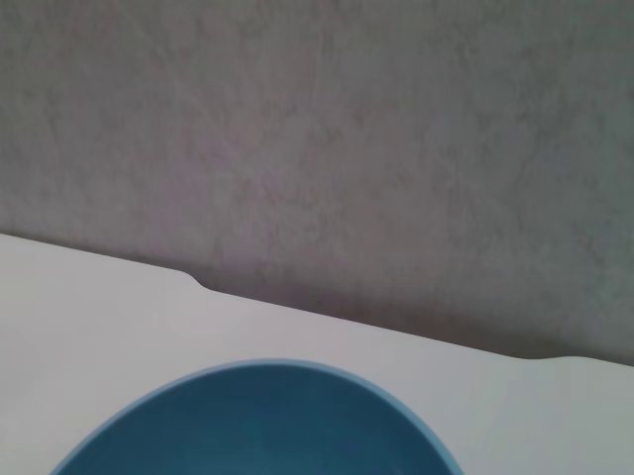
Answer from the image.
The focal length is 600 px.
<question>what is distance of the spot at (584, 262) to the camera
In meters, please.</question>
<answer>0.475 m</answer>
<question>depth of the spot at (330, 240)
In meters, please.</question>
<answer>0.573 m</answer>
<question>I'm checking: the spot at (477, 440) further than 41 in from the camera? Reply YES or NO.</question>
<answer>NO</answer>
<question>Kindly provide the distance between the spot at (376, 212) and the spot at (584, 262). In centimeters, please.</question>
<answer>17.5 cm</answer>
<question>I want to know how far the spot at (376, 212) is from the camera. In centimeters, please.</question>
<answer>53.8 cm</answer>
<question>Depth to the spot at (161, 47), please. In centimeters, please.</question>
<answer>57.4 cm</answer>
